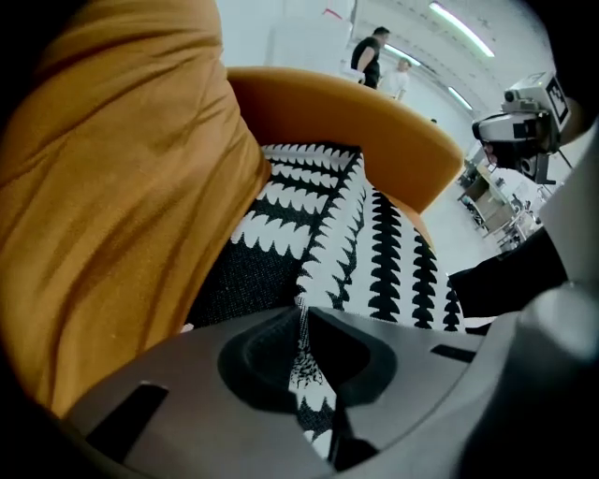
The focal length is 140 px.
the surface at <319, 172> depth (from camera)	19.8 cm
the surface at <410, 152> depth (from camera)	19.1 cm
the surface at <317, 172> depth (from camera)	19.8 cm
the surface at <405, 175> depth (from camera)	22.3 cm
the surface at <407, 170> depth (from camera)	21.6 cm
